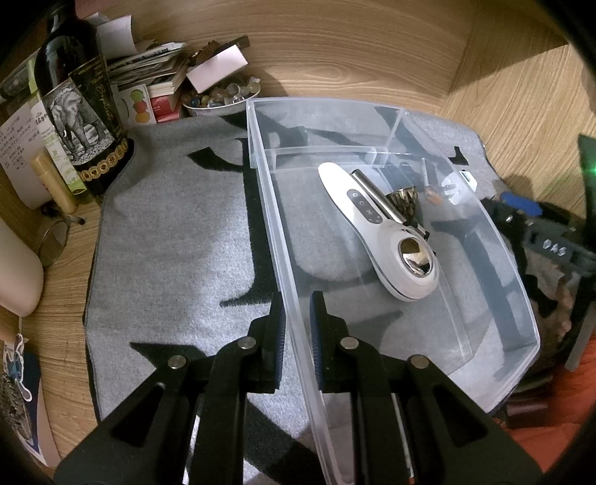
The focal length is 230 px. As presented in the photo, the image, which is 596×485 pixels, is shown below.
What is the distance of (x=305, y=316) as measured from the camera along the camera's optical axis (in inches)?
5.98

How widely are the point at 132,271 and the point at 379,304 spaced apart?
199 millimetres

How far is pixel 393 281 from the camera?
0.451ft

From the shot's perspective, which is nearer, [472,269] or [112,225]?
[112,225]

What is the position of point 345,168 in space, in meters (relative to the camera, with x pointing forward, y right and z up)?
(0.233, 0.050, 0.077)

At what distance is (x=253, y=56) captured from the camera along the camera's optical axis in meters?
0.252

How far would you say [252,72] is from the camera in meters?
0.274

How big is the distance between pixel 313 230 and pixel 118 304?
0.174m

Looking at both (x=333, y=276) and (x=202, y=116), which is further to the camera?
(x=202, y=116)

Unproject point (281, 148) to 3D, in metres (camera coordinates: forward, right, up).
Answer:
(0.206, -0.017, 0.088)

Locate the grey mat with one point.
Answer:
(168, 243)

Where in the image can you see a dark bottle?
(80,112)

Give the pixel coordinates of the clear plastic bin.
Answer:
[522, 299]

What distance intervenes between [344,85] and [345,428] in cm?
45.1

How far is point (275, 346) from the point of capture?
0.076 metres

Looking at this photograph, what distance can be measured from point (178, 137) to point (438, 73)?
48.4cm

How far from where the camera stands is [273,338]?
7.9 centimetres

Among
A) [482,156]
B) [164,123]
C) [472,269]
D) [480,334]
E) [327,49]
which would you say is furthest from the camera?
[482,156]

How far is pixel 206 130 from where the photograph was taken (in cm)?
22.8

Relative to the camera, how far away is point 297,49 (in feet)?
0.842
